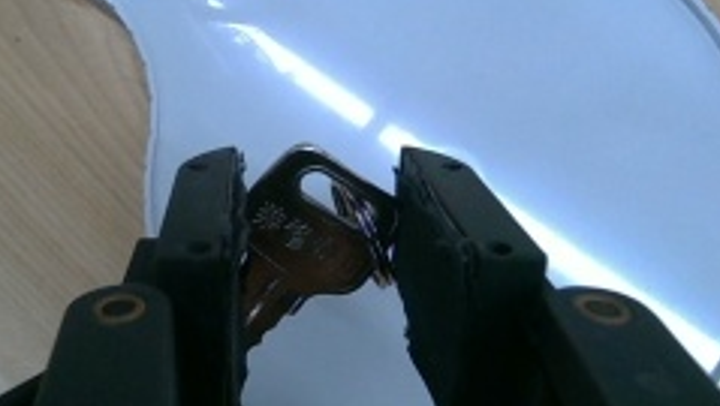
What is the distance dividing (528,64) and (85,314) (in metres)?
0.15

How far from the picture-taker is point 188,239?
0.08 meters

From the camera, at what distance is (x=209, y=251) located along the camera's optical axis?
76 millimetres

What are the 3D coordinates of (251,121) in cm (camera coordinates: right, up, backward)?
(-3.1, 2.3, -18.5)

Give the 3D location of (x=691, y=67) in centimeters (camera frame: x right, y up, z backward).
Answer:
(8.8, 3.7, -18.9)

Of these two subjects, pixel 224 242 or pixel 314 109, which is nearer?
pixel 224 242

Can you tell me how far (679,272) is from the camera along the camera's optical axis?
186 mm

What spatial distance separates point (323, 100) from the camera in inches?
7.34

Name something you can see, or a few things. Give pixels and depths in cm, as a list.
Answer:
- round base plate (531,61): 18.9 cm
- silver key (305,236): 10.2 cm

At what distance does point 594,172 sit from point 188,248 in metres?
0.14

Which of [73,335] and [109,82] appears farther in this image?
[109,82]

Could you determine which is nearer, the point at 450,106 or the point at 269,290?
the point at 269,290

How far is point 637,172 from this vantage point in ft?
0.62

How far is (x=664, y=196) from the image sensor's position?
0.615 feet

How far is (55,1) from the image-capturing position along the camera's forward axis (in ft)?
0.65

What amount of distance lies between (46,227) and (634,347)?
176 mm

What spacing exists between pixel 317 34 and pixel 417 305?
0.376ft

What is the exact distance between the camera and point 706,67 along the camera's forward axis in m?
0.19
